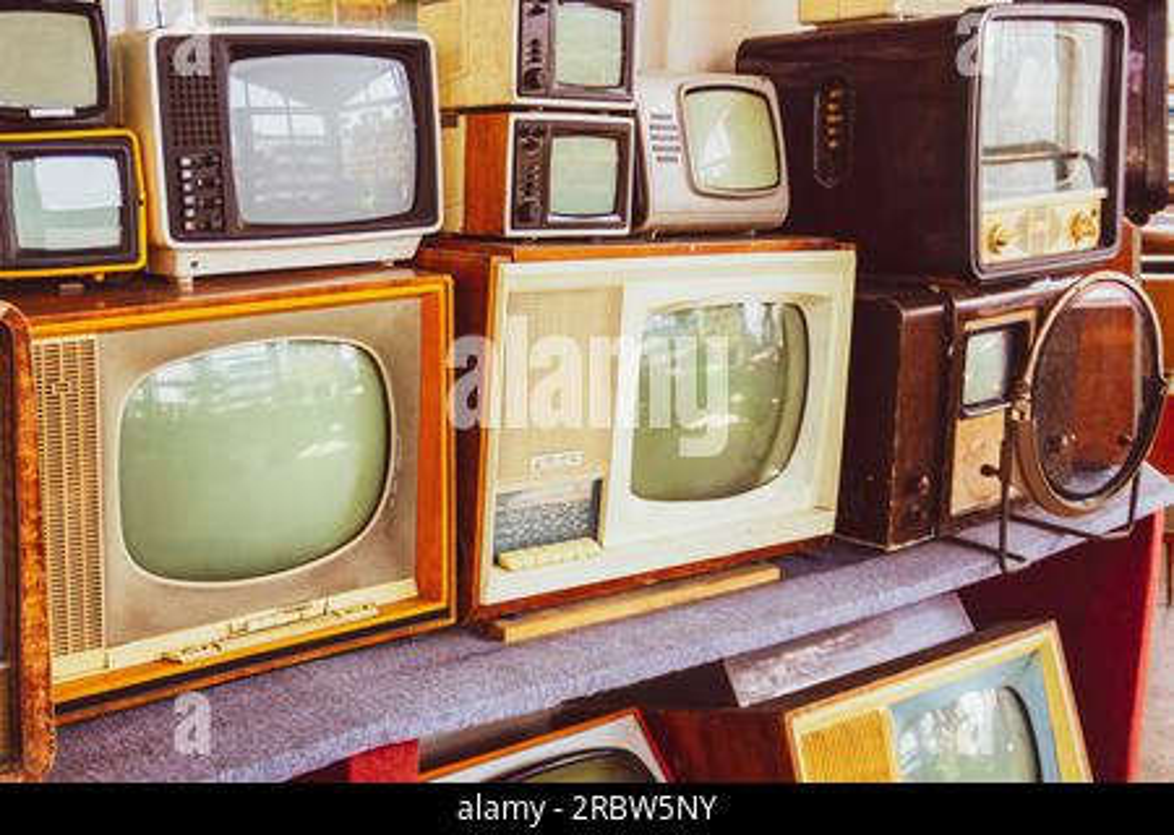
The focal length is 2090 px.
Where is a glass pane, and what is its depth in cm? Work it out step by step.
Position in the image: (254, 460)
Opposite edges: (123, 523), (387, 395)
Apparent size = sqrt((387 - 123)**2 + (523 - 395)**2) = 293 px
Physical size ~ 39.2 cm
Distance = focal length * physical size / apparent size = 2090 * 39.2 / 293 = 279.6 cm
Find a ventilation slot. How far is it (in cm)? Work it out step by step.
Position in the image: (71, 491)
Opposite edges: (66, 343), (76, 653)
Apparent size = sqrt((76 - 66)**2 + (653 - 343)**2) = 310 px
Physical size ~ 38.4 cm
Distance = focal length * physical size / apparent size = 2090 * 38.4 / 310 = 258.9 cm
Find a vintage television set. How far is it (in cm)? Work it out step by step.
Position in the image: (238, 473)
Opposite edges: (56, 635), (447, 296)
Apparent size = sqrt((447 - 56)**2 + (635 - 296)**2) = 517 px
Physical size ~ 68.7 cm
Distance = focal length * physical size / apparent size = 2090 * 68.7 / 517 = 277.7 cm
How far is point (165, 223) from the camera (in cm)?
271.0
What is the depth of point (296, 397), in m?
2.824
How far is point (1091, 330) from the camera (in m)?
3.732
